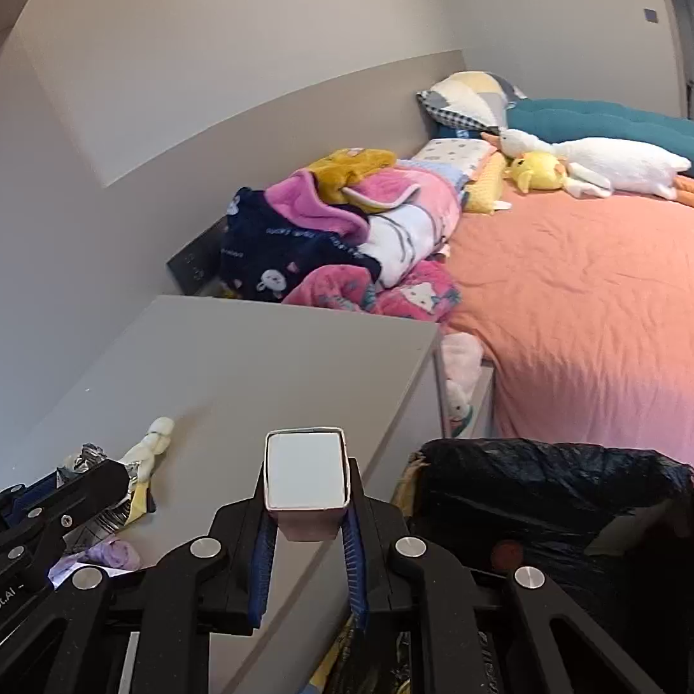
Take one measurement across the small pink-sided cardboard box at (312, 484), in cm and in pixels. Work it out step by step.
Physical span ≈ 2.1 cm
Edges: (263, 488), (351, 482)
Span in the image = sqrt((351 - 263)^2 + (488 - 482)^2) = 88 px
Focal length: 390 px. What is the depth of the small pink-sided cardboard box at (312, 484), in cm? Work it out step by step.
Distance = focal length * physical span / span in the image = 390 * 2.1 / 88 = 9.3 cm
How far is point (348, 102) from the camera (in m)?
0.956
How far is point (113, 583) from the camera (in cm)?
6.4
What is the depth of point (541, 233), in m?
0.868
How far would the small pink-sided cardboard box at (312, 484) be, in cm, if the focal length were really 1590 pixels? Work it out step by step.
Distance = focal length * physical span / span in the image = 1590 * 2.1 / 88 = 37.9 cm
